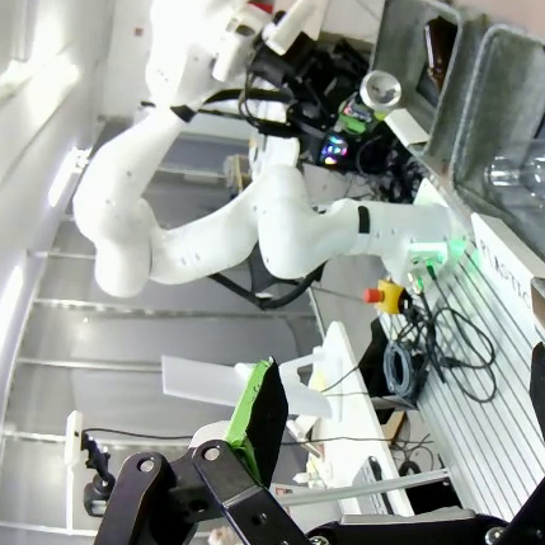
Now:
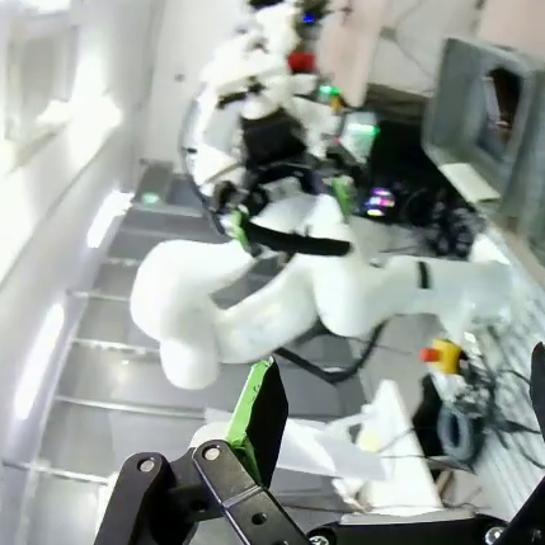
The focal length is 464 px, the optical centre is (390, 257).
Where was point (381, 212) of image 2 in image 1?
[335, 161]
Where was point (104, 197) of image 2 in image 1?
[63, 155]
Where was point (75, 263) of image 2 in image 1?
[35, 223]
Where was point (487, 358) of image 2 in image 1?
[426, 297]
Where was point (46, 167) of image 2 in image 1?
[5, 126]
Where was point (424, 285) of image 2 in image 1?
[365, 229]
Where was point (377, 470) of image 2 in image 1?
[326, 409]
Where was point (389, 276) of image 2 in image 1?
[331, 220]
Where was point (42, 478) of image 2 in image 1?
[9, 442]
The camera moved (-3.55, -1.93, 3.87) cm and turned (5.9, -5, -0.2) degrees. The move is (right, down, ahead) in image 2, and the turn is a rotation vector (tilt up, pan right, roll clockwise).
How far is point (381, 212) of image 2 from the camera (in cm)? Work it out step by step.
Match in image 1: (335, 161)
Lens distortion: small
Without the rotation = (335, 161) rotated by (-5.9, 5, 0.2) degrees = (377, 210)
Disparity in x = 377 - 381 = -4 px, too small to triangulate
Depth ≈ 252.9 cm
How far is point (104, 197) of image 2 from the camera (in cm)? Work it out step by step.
Match in image 1: (63, 155)
Lens distortion: too large to triangulate
Depth ≈ 385.7 cm
